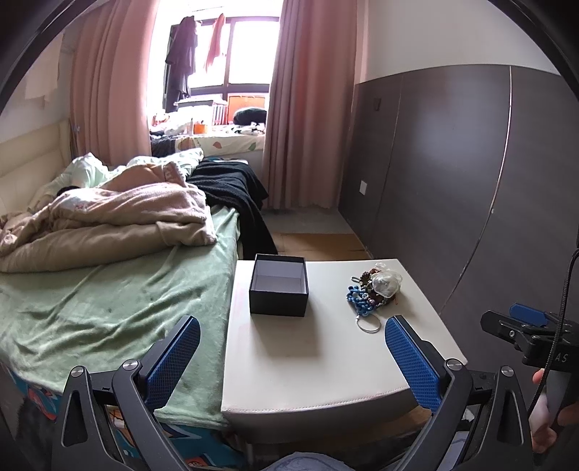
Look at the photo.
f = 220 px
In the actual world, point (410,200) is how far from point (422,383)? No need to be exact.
About 1075 mm apart.
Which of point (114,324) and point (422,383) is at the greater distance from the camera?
Point (114,324), it's more distant.
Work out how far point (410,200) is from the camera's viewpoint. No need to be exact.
Looks like 954 mm.
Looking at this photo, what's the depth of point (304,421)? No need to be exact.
Approximately 269 mm.
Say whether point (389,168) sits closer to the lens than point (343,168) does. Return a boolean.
true
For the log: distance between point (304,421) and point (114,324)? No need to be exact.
Around 368 mm.
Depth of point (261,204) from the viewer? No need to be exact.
It's about 1385 mm away.
